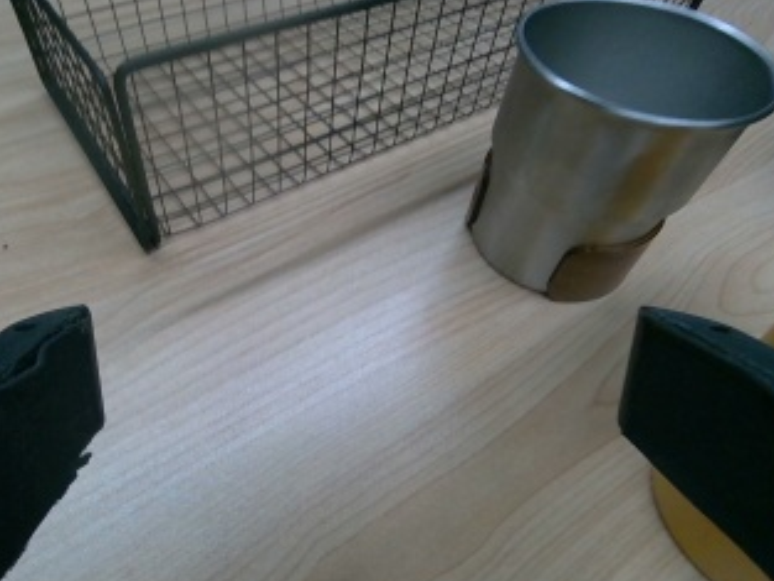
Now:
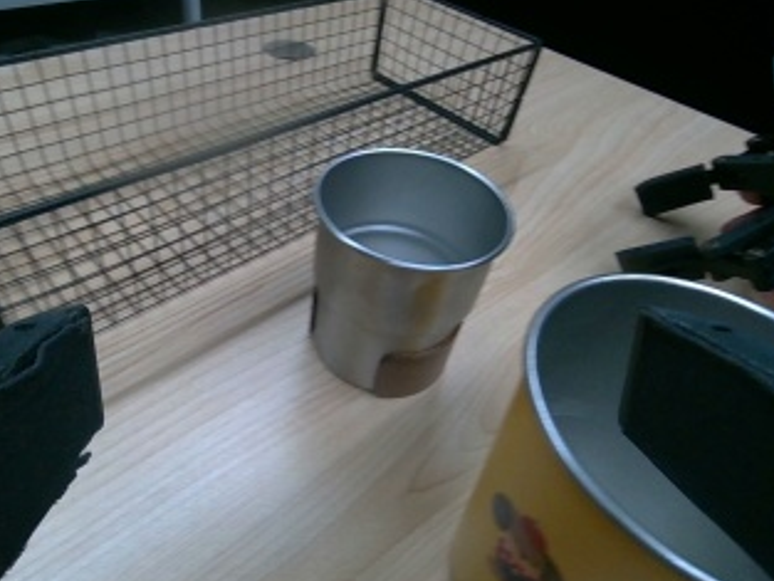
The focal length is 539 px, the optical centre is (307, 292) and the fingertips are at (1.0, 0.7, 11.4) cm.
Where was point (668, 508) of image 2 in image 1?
out of view
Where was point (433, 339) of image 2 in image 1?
[636, 231]
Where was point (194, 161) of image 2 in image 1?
[360, 8]
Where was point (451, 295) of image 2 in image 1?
[678, 169]
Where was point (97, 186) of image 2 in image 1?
[259, 27]
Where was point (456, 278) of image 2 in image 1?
[691, 144]
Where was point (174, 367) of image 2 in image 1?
[317, 253]
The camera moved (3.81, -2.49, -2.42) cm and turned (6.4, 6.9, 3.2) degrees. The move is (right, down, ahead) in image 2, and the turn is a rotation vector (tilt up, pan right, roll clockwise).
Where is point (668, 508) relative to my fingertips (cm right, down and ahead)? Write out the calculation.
Same point in image 1: out of view, so can't triangulate
Depth by eye ≈ 17.2 cm
Right of the camera ≈ 11.7 cm
Down from the camera ≈ 7.0 cm
From the fingertips = (right, down, depth) - fingertips = (11.7, 7.0, 17.2) - (1.0, 0.7, 11.4) = (10.7, 6.3, 5.8) cm
Between the fingers? no
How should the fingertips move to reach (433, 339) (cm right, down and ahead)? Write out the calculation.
Same point in image 1: (636, 231)
Lens distortion: small
Without the rotation = (636, 231) rotated by (-6.4, -6.9, -3.2) degrees = (549, 278)
Parallax in x = 549 - 433 = 116 px
Pixels from centre = 549 - 307 = 242 px
Depth = (focal length · move right - pixels from centre · move ahead) / parallax = (539 · 3.81 - 242 · (-2.42)) / 116 = (2053.59 - (-585.64)) / 116 = 2639.23 / 116 = 22.8 cm
Right of the camera = (x - centre x) · depth / focal length = (433 - 307) · 22.8 / 539 = 5.3 cm
Down from the camera = (y - centre y) · depth / focal length = (339 - 292) · 22.8 / 539 = 2.0 cm
From the fingertips = (right, down, depth) - fingertips = (5.3, 2.0, 22.8) - (1.0, 0.7, 11.4) = (4.3, 1.3, 11.4) cm
Between the fingers? no
